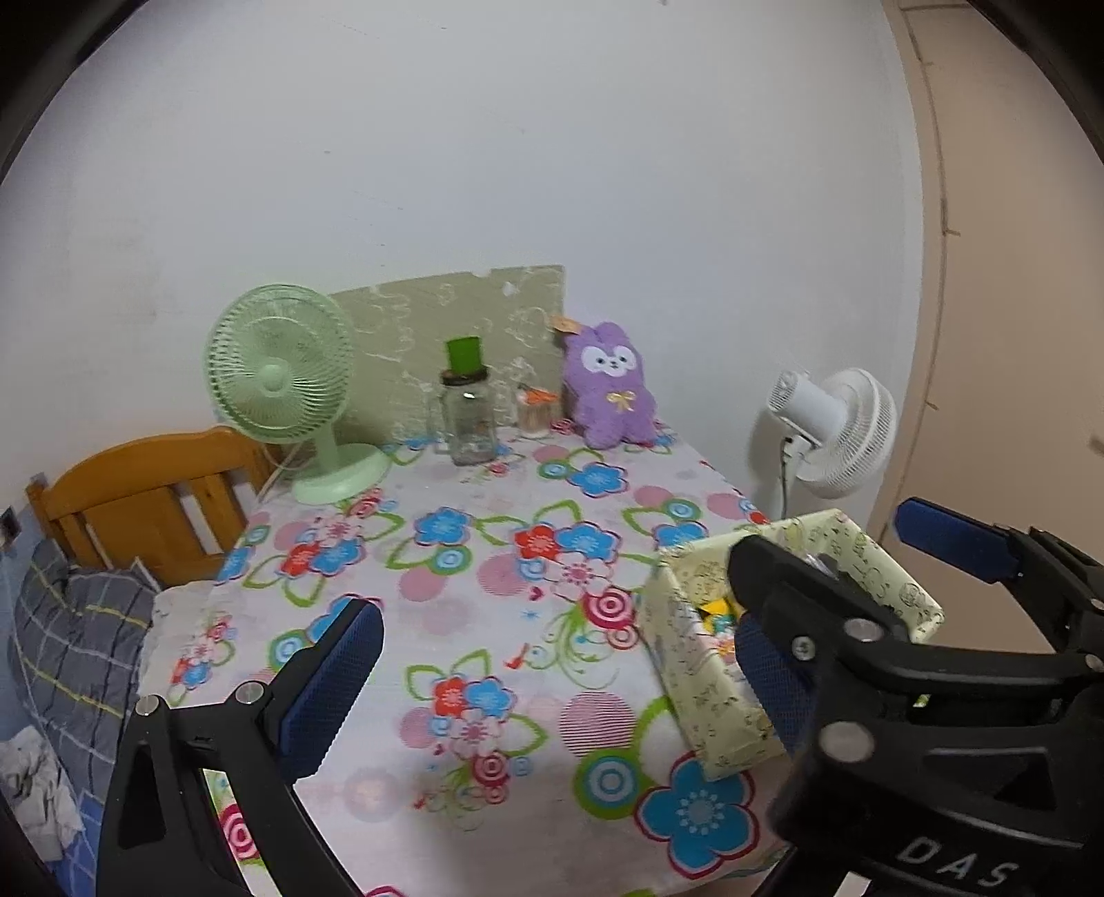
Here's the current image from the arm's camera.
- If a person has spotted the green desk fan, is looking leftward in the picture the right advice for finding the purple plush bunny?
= no
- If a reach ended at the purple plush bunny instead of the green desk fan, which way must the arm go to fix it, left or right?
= left
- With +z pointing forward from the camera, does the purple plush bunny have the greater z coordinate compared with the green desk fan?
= yes
